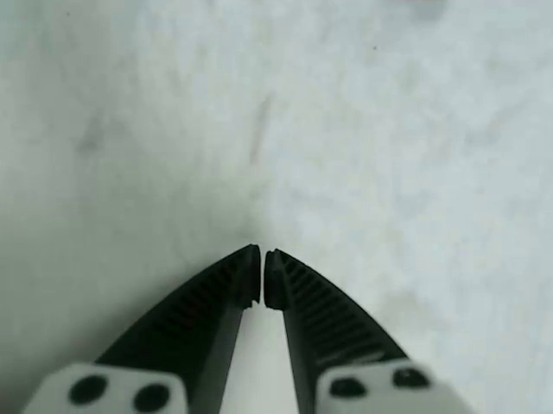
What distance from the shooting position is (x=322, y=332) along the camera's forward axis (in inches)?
3.77

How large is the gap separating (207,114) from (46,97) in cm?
5.7

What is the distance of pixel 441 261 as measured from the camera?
147mm

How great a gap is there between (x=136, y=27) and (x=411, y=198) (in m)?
0.12

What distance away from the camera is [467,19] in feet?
0.51

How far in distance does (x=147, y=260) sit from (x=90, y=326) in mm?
29

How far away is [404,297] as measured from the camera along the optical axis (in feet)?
0.47

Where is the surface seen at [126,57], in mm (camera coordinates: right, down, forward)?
(-58, -55, 143)

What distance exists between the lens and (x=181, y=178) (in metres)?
0.14

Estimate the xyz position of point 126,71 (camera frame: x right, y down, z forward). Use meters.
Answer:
(-0.058, -0.050, 0.143)

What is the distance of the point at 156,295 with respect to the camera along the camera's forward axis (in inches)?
5.44

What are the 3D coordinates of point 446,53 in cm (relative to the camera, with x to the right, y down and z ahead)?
(6.3, -6.0, 15.3)

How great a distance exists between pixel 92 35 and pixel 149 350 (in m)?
0.12

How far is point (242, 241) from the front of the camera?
0.14 m

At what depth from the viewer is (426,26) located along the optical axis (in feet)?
0.50

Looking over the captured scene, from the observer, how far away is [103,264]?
0.14 metres

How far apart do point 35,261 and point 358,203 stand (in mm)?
116

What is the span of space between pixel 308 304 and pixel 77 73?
11.6 centimetres
